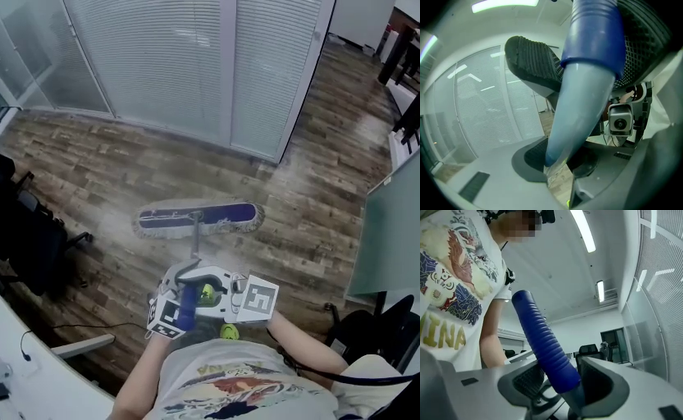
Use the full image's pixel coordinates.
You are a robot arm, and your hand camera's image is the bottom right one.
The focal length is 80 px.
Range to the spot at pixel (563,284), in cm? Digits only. 343.0
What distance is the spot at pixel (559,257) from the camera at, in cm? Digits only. 234.4
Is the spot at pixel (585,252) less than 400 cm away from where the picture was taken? yes
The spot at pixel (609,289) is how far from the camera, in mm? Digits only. 3295
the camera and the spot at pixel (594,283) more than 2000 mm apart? yes
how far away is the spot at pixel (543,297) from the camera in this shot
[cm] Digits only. 416.1
